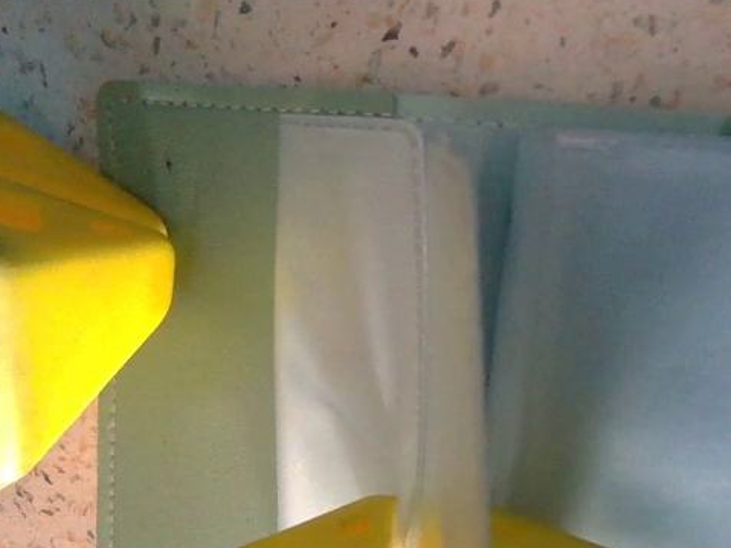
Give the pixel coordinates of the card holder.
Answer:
[197,390]

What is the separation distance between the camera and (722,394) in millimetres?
76

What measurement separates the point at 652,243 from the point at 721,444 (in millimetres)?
29

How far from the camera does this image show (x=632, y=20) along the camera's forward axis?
0.08 meters

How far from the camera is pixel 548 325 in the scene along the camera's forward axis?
84 mm

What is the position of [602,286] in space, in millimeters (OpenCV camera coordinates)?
(33, 2, 80)

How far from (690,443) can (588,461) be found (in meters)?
0.01

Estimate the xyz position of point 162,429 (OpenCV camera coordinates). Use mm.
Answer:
(-41, 32, 122)

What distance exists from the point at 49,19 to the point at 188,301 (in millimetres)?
59

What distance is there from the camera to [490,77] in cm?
8.5

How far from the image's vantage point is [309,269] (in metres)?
0.10

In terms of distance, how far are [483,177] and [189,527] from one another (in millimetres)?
94

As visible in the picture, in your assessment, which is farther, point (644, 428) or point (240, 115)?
point (240, 115)

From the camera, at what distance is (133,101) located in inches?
4.42

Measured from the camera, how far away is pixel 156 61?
10.9cm

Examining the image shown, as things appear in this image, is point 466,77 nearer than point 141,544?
Yes

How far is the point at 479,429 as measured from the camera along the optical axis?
0.288ft

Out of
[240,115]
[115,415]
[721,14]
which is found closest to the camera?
[721,14]
